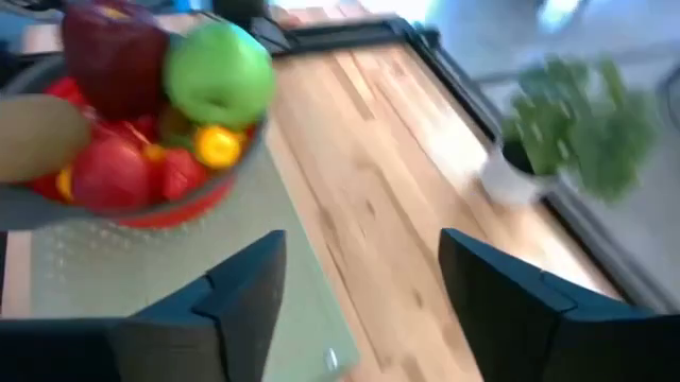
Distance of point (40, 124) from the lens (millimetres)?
216 millimetres.
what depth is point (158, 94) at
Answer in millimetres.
261 millimetres.
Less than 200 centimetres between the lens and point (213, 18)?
Yes.
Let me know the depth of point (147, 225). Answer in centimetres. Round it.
27 centimetres.
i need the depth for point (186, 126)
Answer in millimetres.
262 millimetres.
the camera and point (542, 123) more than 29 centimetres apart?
Yes.
